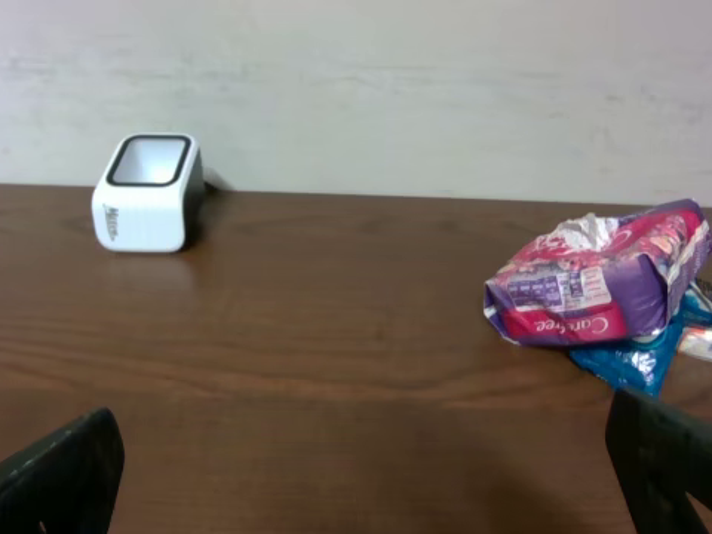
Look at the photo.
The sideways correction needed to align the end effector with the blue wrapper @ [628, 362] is 7.4 in to the right.
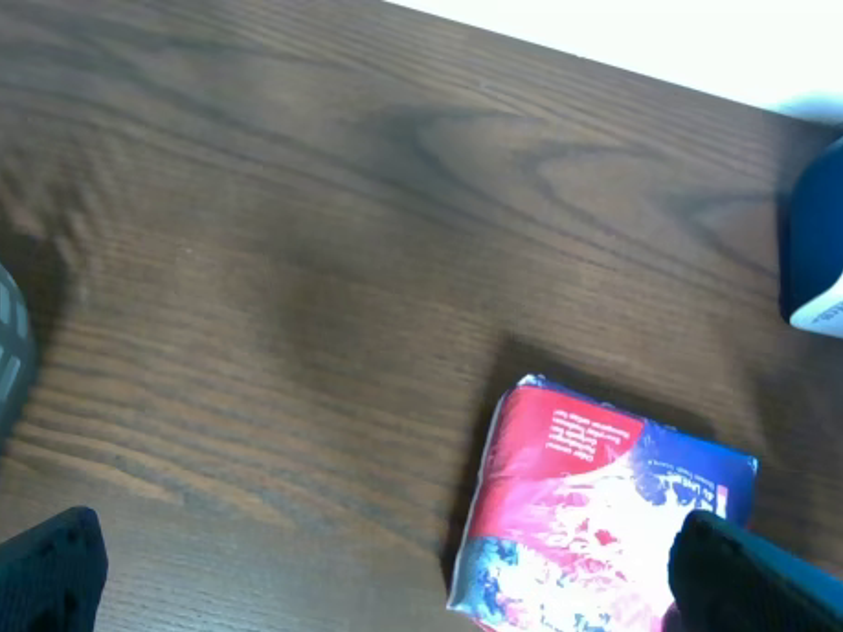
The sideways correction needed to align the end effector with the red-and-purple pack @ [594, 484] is 3.9 in to the right.
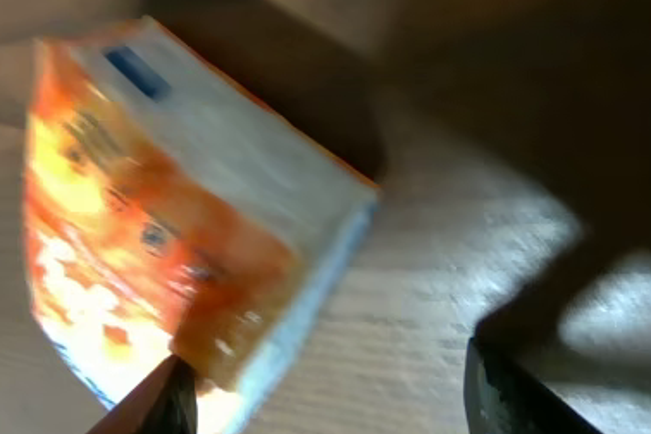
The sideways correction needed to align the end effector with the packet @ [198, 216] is 0.7 in to the left.
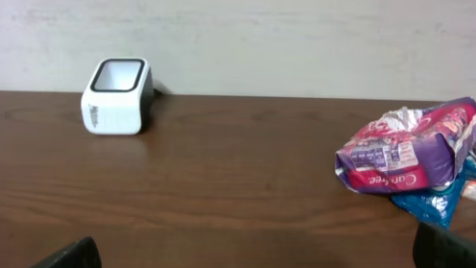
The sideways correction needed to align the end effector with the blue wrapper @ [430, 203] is 7.5 in to the right.
